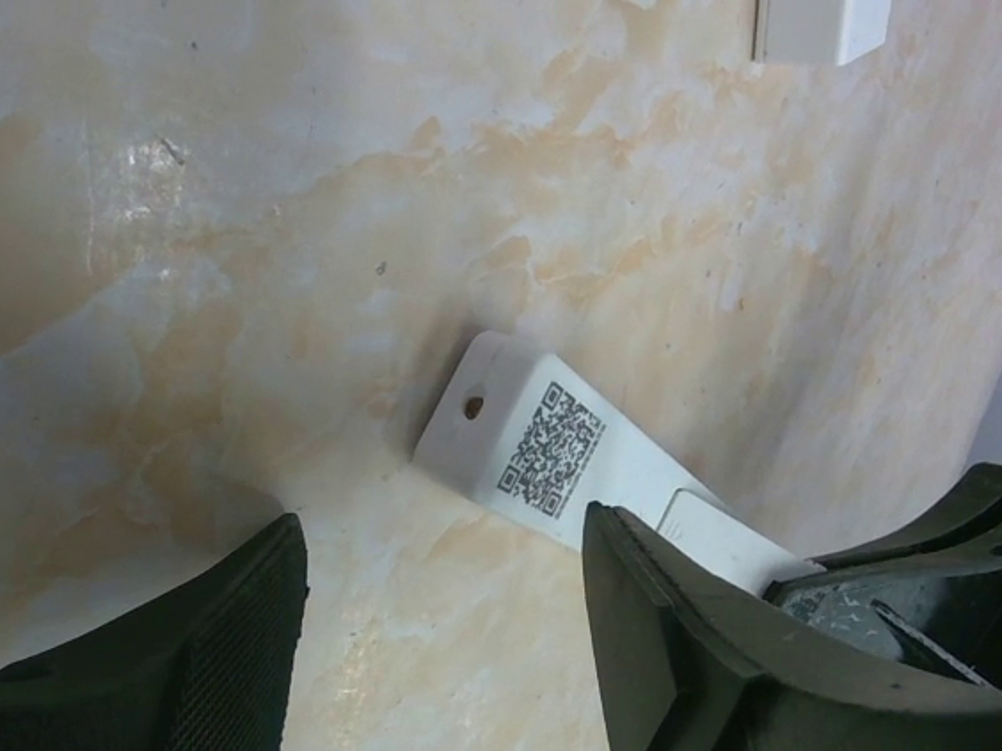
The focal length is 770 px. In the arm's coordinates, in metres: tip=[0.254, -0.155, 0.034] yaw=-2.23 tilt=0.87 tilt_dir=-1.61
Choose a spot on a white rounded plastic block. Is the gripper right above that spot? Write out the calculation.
White rounded plastic block: pixel (532, 444)
Going straight down, the gripper lands at: (377, 485)
Offset right in the image ~ 0.023 m
Offset up in the image ~ 0.009 m
Image right, in the arm's axes = (cos(yaw), sin(yaw)) = (cos(-2.23), sin(-2.23)) = (-0.612, -0.790)
Image up, in the arm's axes = (-sin(yaw), cos(yaw)) = (0.790, -0.612)
Move = offset right * image right + offset up * image up = 0.023 * (-0.612, -0.790) + 0.009 * (0.790, -0.612) = (-0.007, -0.024) m
Target = tip + move = (0.254, -0.155) + (-0.007, -0.024) = (0.247, -0.179) m
Length of the move = sqrt((-0.007)**2 + (-0.024)**2) = 0.025 m
Lined up (within 0.02 m)? 0.025 >= 0.02, so no
